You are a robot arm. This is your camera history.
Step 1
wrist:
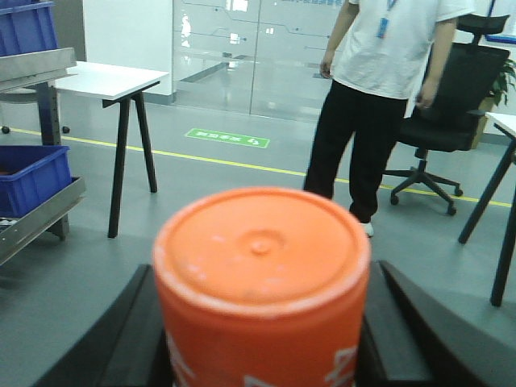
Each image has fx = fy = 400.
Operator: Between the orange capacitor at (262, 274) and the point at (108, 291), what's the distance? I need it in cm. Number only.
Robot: 170.8
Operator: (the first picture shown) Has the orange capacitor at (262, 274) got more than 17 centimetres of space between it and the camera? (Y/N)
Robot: N
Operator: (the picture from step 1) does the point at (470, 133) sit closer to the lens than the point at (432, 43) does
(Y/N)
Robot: N
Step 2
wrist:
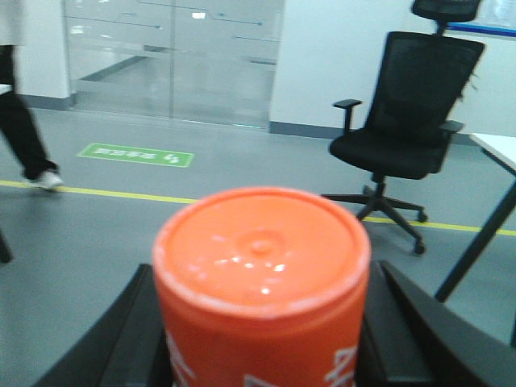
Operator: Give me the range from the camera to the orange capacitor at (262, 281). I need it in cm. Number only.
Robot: 7.4
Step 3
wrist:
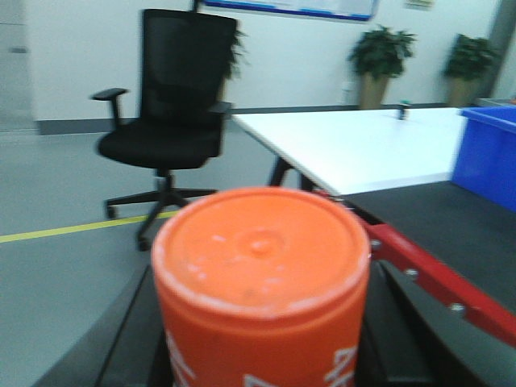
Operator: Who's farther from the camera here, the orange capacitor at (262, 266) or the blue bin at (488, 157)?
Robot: blue bin
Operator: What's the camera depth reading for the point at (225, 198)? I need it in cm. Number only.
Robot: 9.5
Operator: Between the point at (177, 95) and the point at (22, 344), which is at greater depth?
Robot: point at (177, 95)
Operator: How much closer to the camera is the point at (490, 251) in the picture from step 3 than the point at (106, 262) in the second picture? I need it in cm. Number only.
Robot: 97.7
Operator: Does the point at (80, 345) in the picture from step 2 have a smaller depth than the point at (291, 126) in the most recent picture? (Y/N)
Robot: Y
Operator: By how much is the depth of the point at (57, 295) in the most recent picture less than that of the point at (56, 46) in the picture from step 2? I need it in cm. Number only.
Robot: 152.7
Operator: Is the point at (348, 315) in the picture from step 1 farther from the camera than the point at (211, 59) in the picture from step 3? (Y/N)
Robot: N
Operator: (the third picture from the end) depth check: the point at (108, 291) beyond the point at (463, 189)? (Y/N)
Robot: N
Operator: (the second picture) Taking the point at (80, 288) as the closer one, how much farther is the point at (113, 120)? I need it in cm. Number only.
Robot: 182.4
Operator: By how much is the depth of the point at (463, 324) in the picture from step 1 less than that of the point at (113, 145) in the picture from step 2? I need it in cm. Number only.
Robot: 276.4
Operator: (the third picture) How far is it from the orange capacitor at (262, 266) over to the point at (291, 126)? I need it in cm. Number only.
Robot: 129.4
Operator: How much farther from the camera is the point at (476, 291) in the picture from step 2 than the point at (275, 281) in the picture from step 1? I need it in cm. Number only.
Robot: 167.6
